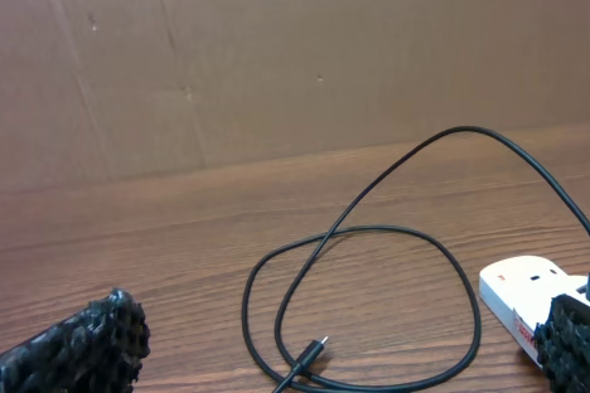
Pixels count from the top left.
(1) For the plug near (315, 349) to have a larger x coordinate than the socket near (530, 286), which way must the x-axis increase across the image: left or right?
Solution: Left.
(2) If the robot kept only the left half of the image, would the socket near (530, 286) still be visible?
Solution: No.
